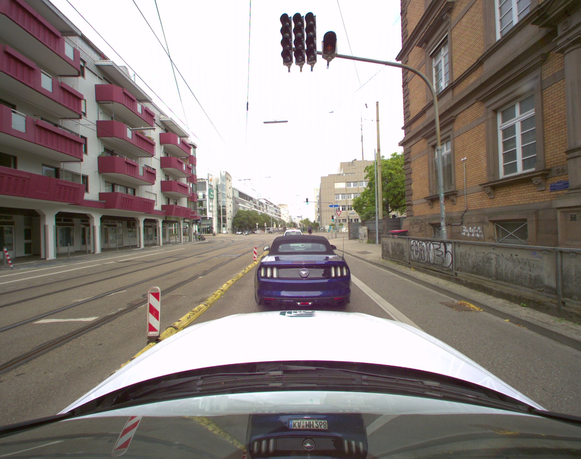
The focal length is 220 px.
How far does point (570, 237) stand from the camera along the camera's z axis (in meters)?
4.95

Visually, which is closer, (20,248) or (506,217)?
(506,217)

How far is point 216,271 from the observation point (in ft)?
26.1

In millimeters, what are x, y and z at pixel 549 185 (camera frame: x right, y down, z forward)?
(6694, -1115, 5711)

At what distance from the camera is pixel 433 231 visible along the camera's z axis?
1012 centimetres

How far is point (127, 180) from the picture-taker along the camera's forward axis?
64.1 feet

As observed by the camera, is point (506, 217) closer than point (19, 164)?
Yes

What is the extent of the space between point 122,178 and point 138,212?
3102 millimetres

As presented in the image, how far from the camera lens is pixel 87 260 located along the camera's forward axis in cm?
1356

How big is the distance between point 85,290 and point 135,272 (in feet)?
8.59

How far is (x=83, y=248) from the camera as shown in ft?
64.0

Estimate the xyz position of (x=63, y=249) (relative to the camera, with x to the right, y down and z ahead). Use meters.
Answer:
(-18.79, 1.73, 17.68)

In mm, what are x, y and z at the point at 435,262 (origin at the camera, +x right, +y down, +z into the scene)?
(3986, 963, 6160)

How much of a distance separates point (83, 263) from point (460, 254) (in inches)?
687

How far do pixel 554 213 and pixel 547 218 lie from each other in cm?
54

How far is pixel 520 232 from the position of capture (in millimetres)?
6362

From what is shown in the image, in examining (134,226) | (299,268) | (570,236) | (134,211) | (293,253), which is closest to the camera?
(299,268)

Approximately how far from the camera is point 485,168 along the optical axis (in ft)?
24.7

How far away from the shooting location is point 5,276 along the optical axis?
8853 mm

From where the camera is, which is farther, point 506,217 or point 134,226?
point 134,226

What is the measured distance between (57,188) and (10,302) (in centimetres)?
1088

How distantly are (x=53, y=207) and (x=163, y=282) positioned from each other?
13.5 m

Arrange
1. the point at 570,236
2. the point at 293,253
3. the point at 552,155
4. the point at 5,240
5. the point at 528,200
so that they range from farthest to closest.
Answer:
the point at 5,240 > the point at 528,200 > the point at 552,155 > the point at 570,236 > the point at 293,253
